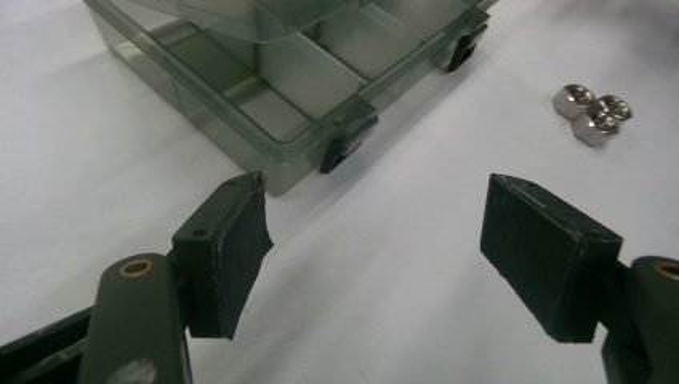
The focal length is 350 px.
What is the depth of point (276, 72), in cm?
17.5
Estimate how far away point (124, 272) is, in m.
0.065
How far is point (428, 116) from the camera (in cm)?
20.2
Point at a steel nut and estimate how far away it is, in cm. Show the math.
Pixel: (594, 124)
Opposite edges: (582, 139), (608, 113)
Size in pixels = sqrt((608 - 582)^2 + (139 - 113)^2) = 37 px
True size: about 2.2 cm
Distance from the camera = focal length * true size / size in pixels = 350 * 2.2 / 37 = 20.8 cm
